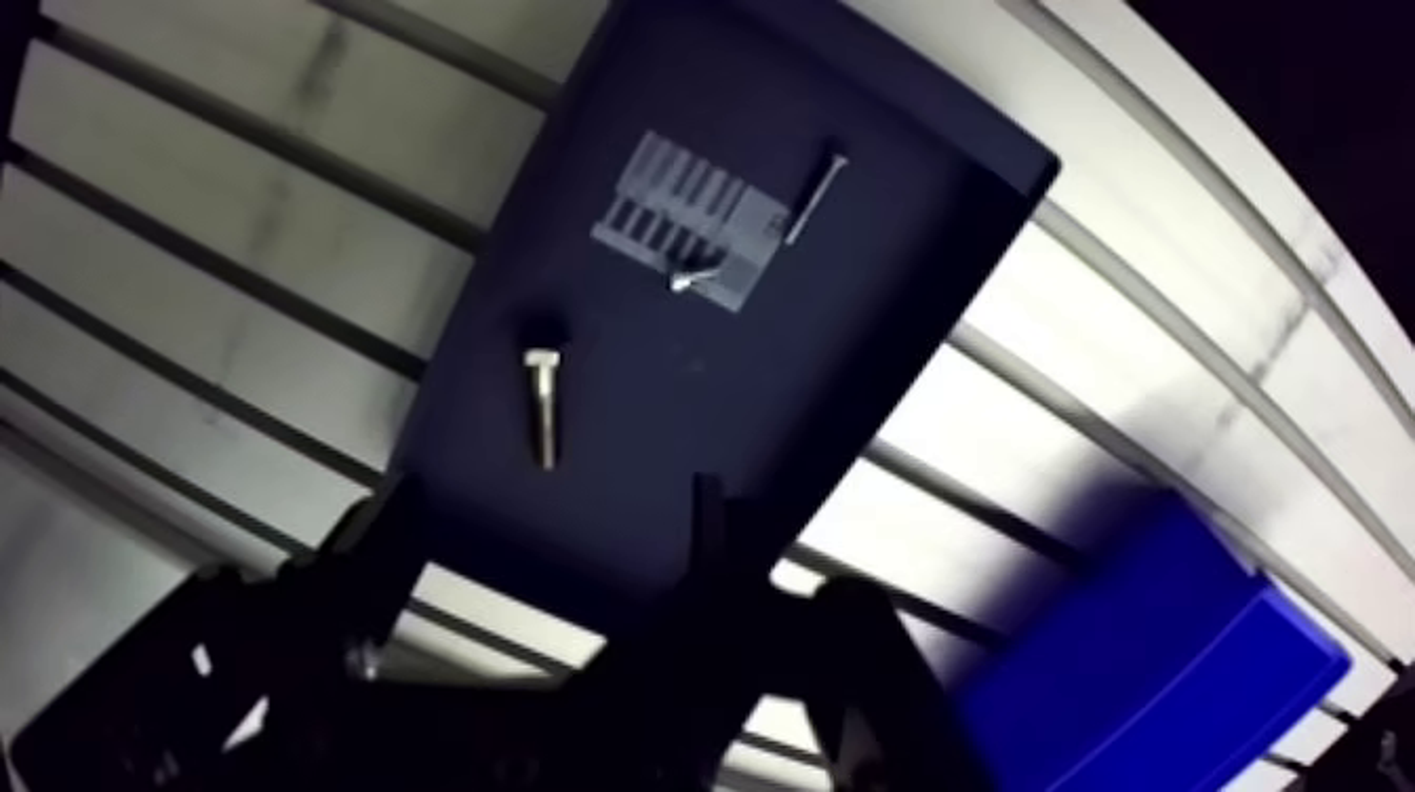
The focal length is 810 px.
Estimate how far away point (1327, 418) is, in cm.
27.4
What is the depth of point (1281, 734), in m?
0.260
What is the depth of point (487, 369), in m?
0.251
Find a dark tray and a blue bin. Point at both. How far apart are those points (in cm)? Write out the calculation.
Dark tray: pixel (733, 378), depth ≈ 25.5 cm
Blue bin: pixel (1171, 666), depth ≈ 23.9 cm
Difference across the image ≈ 18.5 cm
Depth difference = 25.5 − 23.9 = 1.6 cm
Straight-line distance = √(difference across the image² + depth difference²) = √(18.5² + 1.6²) = 18.6 cm
